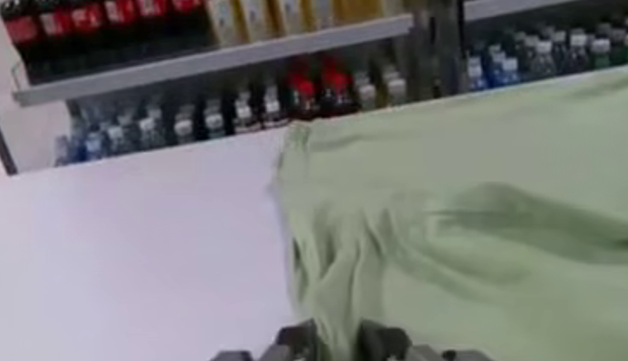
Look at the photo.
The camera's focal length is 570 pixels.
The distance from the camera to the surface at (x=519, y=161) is 35 cm.
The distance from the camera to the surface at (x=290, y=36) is 126 cm.
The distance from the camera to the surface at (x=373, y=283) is 27 cm.
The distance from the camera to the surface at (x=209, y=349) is 24 cm.
